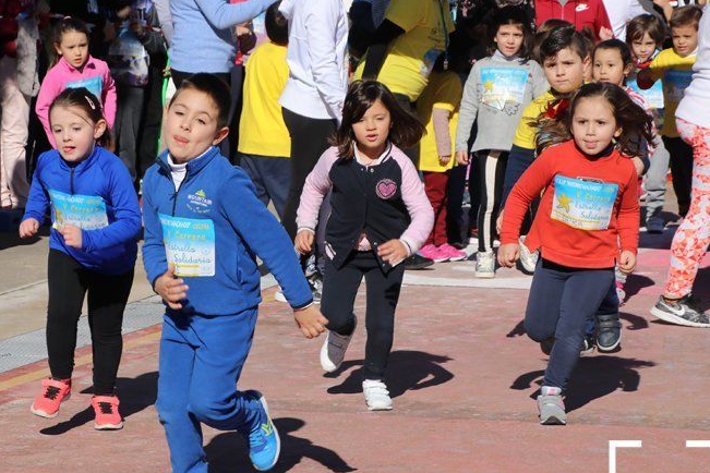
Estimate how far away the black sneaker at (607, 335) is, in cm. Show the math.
Edge pixels: (609, 314), (607, 352)
True size across the line of sight ~ 21.1 cm
Apparent size = sqrt((609 - 607)**2 + (352 - 314)**2) = 38 px
Focal length ~ 2750 px
Distance from the camera = focal length * true size / apparent size = 2750 * 21.1 / 38 = 1527.0 cm
